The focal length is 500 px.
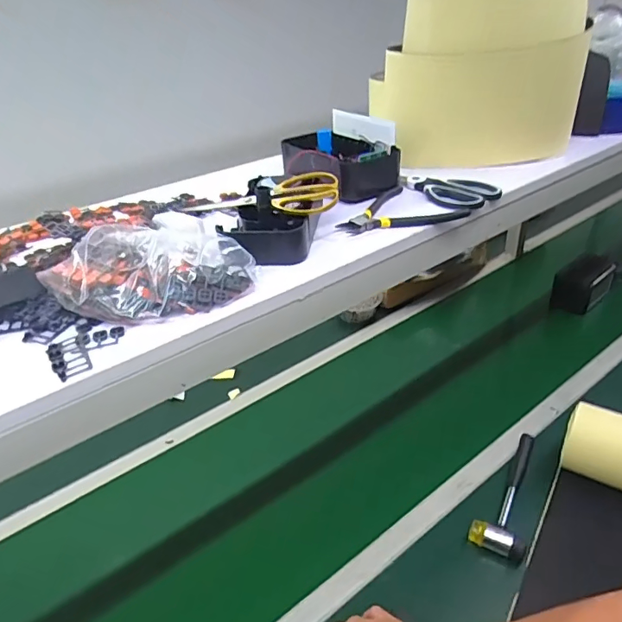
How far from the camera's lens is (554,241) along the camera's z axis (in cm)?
160.4

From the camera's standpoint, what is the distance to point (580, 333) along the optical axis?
123.1 cm

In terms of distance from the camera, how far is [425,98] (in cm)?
80.7

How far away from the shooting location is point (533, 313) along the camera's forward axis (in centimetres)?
123.2

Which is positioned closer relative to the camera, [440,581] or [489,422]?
[440,581]

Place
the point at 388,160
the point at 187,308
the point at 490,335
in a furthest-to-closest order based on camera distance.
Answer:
the point at 490,335 > the point at 388,160 > the point at 187,308

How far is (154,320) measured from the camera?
431mm

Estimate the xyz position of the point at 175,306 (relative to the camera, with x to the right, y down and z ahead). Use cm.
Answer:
(-11.8, -0.4, 43.9)

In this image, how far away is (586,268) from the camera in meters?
1.246

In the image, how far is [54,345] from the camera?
1.341 ft

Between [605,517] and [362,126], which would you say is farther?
[605,517]

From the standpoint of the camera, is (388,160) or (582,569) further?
(582,569)

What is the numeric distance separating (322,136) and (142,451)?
2.236 ft

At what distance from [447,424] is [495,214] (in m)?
0.546

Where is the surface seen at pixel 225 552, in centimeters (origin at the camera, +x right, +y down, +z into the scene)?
(-15.0, 42.6, 88.5)

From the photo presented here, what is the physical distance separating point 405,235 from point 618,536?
0.604 meters

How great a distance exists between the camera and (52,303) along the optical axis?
0.448m

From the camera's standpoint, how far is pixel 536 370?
3.821 feet

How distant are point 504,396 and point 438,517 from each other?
0.410 meters

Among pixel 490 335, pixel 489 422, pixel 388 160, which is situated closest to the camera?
pixel 388 160

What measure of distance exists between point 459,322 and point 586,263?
1.201 ft

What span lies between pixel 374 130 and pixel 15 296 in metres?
0.482

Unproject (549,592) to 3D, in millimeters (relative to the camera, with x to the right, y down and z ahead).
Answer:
(364, 430, 767)
